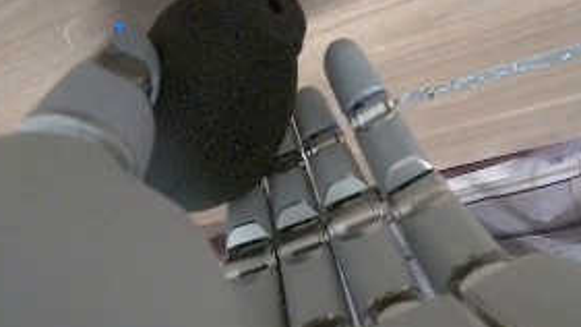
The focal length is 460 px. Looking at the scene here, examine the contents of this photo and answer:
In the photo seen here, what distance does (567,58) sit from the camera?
29.0 cm

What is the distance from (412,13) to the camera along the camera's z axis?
0.211 meters

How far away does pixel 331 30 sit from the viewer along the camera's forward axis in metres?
0.210

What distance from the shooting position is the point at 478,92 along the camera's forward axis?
31.6cm

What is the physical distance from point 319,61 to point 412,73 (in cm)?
6.6

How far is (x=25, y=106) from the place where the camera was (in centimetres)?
22.7

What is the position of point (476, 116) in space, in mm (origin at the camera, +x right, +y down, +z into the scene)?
(146, -32, 372)

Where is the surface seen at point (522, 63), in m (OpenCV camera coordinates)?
(0.138, -0.053, 0.284)

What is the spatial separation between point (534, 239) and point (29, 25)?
0.511 meters

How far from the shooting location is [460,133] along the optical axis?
40.4 cm

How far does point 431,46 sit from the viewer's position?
24.3 cm

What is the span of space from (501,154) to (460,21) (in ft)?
1.101

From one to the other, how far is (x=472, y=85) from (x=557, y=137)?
0.244 m

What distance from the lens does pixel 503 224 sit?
0.528m

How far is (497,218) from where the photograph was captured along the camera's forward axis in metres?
0.533

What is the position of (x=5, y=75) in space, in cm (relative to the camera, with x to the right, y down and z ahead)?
(-11.9, -3.2, 19.8)

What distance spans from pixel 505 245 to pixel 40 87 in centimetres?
48.6
